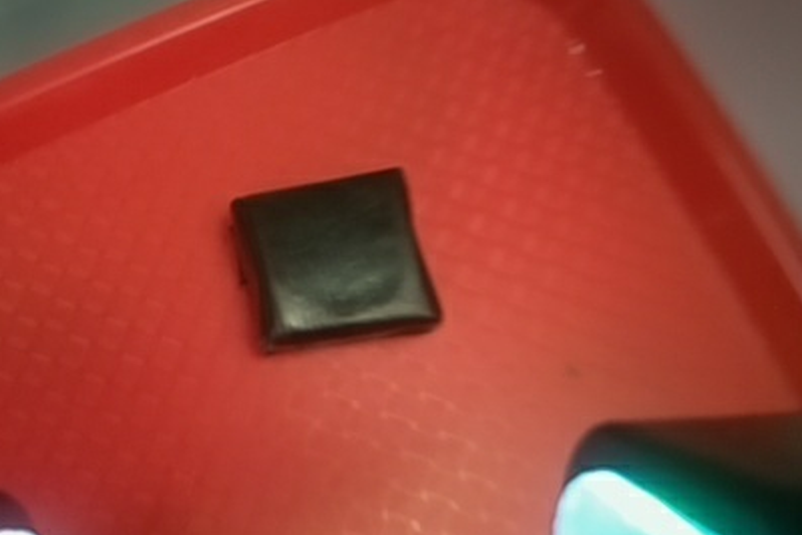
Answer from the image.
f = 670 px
A grasp on the black box requires a jaw opening of about 1.7 inches.
